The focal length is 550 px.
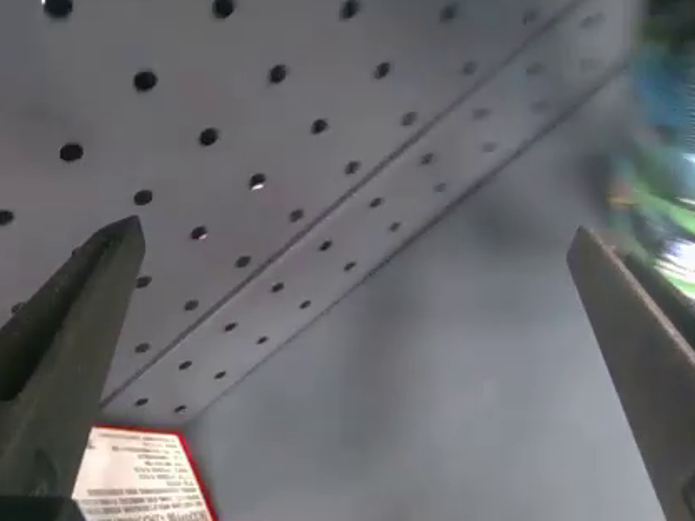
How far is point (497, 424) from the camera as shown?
207 mm

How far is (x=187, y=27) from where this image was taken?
12.3 cm

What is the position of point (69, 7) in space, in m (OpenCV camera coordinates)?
(-0.055, -0.050, 0.106)

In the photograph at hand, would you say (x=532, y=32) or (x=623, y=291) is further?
(x=532, y=32)

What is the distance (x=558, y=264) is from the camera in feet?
0.723

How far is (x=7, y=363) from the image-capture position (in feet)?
0.268

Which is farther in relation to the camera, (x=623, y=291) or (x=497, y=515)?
(x=497, y=515)

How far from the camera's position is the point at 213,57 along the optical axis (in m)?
0.132

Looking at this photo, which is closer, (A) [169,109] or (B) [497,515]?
(A) [169,109]

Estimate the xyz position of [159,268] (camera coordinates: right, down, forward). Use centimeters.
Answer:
(-6.0, 0.2, 17.3)

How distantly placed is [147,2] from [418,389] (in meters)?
0.167

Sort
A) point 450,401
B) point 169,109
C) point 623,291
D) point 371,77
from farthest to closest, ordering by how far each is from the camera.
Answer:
1. point 450,401
2. point 371,77
3. point 169,109
4. point 623,291

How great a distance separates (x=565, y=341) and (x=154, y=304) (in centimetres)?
15.0

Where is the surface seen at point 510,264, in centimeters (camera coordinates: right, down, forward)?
(6.6, 0.2, 22.7)

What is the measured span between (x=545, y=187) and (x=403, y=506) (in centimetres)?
14.0

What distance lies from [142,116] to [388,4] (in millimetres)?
72

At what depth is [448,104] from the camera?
0.635ft

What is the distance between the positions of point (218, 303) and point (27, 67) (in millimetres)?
112

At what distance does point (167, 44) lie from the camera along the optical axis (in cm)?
12.3

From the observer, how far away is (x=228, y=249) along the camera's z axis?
185 mm

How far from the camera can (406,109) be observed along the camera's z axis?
18.4 cm

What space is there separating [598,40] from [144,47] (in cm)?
17.3

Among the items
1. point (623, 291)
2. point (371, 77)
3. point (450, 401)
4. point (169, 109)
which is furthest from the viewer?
point (450, 401)
